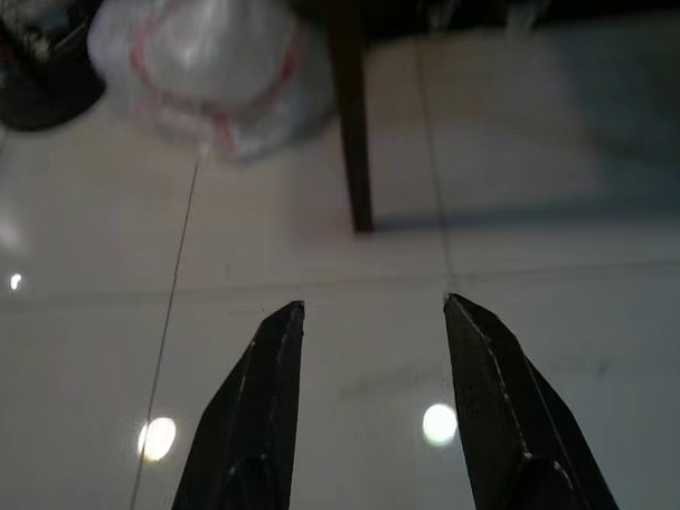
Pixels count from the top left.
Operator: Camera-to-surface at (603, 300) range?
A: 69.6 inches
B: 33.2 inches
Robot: B
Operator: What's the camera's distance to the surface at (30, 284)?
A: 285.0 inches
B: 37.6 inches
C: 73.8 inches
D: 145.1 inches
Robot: B
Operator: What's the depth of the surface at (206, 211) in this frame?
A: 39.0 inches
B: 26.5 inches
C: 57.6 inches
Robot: A
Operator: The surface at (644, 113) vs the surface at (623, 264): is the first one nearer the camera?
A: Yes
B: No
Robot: B
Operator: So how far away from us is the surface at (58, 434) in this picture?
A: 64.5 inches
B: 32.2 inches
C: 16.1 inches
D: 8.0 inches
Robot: B
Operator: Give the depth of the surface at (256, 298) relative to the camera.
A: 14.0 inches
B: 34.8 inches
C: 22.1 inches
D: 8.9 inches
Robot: B
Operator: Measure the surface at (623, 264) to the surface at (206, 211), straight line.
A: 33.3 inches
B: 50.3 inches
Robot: A
